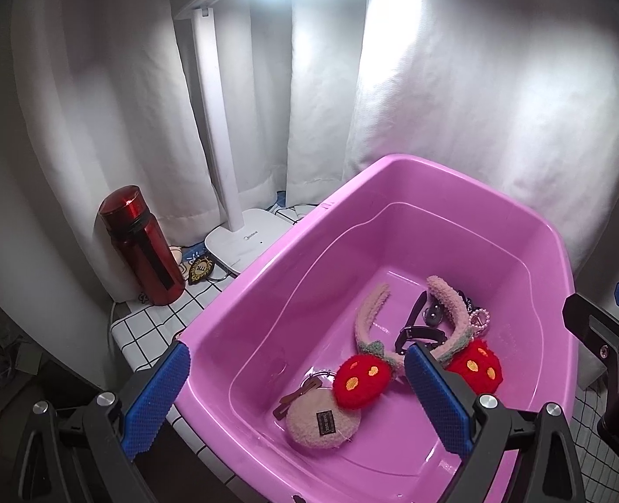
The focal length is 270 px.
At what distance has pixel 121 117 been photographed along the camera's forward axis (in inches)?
11.13

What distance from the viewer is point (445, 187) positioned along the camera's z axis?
30.3 centimetres

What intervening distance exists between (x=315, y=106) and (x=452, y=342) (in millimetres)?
379

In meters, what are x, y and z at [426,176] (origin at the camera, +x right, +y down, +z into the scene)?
(0.149, -0.097, 0.310)

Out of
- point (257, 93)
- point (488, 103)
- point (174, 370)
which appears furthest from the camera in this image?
point (257, 93)

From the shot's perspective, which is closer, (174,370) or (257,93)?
(174,370)

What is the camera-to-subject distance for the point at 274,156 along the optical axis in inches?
20.10

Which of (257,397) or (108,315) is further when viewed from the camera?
(108,315)

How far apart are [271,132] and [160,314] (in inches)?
15.02

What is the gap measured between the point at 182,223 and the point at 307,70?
324 mm

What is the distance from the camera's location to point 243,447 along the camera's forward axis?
9.9 centimetres

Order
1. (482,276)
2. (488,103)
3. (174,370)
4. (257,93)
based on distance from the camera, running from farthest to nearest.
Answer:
(257,93) > (482,276) > (488,103) > (174,370)

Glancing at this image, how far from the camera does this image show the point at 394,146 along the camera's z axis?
303 mm

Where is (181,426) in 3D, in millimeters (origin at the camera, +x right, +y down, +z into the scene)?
(-147, 200, 236)

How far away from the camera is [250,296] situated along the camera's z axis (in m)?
0.173

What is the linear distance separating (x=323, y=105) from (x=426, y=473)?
52.4 centimetres

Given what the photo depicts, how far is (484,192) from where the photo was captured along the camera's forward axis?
0.273 meters

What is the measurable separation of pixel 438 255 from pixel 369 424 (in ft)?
0.806

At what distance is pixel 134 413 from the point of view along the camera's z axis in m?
0.057

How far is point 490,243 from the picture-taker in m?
0.296

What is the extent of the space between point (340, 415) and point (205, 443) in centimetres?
16.8

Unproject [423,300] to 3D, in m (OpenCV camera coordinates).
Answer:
(0.171, 0.071, 0.371)

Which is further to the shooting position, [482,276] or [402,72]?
[482,276]
